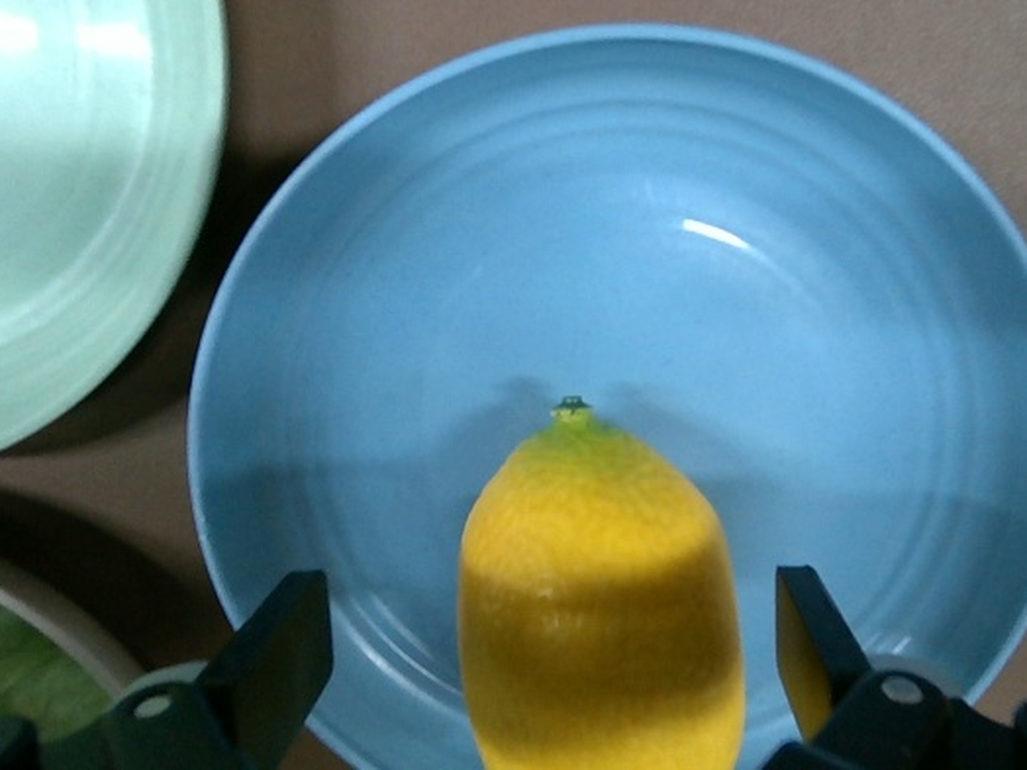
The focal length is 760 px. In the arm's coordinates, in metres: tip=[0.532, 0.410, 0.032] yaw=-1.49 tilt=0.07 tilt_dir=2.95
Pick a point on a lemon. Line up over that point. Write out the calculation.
Lemon: pixel (602, 657)
Spot straight below the gripper: (554, 578)
Offset right in the picture ≈ 0.010 m
Offset up in the picture ≈ 0.001 m
Picture right, in the arm's axes = (cos(yaw), sin(yaw)) = (cos(-1.49), sin(-1.49)) = (0.081, -0.997)
Picture up, in the arm's axes = (-sin(yaw), cos(yaw)) = (0.997, 0.081)
Move = offset right × picture right + offset up × picture up = 0.010 × (0.081, -0.997) + 0.001 × (0.997, 0.081) = (0.002, -0.010) m
Target = tip + move = (0.532, 0.410) + (0.002, -0.010) = (0.534, 0.400) m
Distance to move = √(0.002² + (-0.010)²) = 0.010 m
Lined up to begin with (within 0.02 m)? 0.010 < 0.02, so yes
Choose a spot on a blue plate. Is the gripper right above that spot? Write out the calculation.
Blue plate: pixel (675, 226)
Spot straight below the gripper: (554, 578)
Offset right in the picture ≈ 0.028 m
Offset up in the picture ≈ 0.073 m
Picture right, in the arm's axes = (cos(yaw), sin(yaw)) = (cos(-1.49), sin(-1.49)) = (0.081, -0.997)
Picture up, in the arm's axes = (-sin(yaw), cos(yaw)) = (0.997, 0.081)
Move = offset right × picture right + offset up × picture up = 0.028 × (0.081, -0.997) + 0.073 × (0.997, 0.081) = (0.075, -0.022) m
Target = tip + move = (0.532, 0.410) + (0.075, -0.022) = (0.607, 0.388) m
Distance to move = √(0.075² + (-0.022)²) = 0.078 m
Lined up (within 0.02 m)? 0.078 ≥ 0.02, so no
